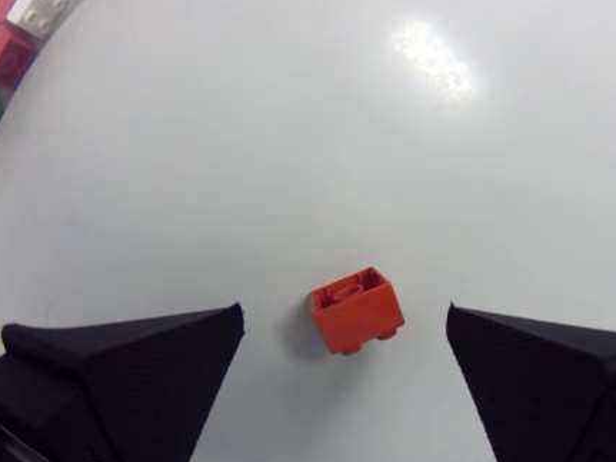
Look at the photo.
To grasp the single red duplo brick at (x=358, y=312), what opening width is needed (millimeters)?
32mm

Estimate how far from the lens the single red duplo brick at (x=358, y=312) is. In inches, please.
4.7in

